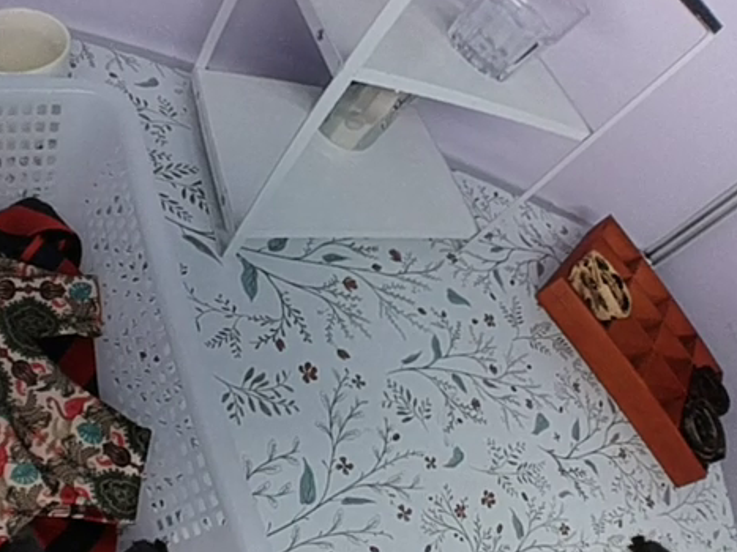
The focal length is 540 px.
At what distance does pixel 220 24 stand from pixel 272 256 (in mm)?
224

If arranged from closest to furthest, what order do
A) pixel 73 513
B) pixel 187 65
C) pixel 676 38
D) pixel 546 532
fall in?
pixel 73 513 → pixel 546 532 → pixel 187 65 → pixel 676 38

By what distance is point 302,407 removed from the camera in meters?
0.402

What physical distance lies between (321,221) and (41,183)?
238 millimetres

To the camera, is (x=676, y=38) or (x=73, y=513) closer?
(x=73, y=513)

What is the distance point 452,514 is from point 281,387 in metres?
0.179

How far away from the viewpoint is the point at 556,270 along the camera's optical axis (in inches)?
27.04

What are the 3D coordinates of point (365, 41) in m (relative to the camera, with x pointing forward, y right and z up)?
(0.280, -0.003, 0.130)

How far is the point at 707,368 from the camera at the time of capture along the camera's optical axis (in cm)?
69.5

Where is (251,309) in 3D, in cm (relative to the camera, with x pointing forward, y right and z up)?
(42.6, -9.4, -2.7)

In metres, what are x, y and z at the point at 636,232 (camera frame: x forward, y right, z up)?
(0.926, 0.503, 0.087)

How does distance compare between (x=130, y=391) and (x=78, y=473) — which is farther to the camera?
(x=130, y=391)

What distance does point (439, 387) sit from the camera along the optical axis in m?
0.485

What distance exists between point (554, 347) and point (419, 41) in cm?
40.2

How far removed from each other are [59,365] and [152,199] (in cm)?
12.3

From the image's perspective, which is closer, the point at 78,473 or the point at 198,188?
the point at 78,473

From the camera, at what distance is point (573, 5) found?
34.5 cm

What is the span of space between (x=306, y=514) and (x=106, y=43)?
50.5 centimetres

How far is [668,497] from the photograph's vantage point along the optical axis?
1.916ft

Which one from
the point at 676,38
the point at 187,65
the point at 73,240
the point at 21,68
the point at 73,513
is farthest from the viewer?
the point at 676,38

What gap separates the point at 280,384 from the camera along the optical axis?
404 millimetres

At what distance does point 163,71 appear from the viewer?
0.517m

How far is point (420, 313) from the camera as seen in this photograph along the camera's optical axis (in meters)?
0.523
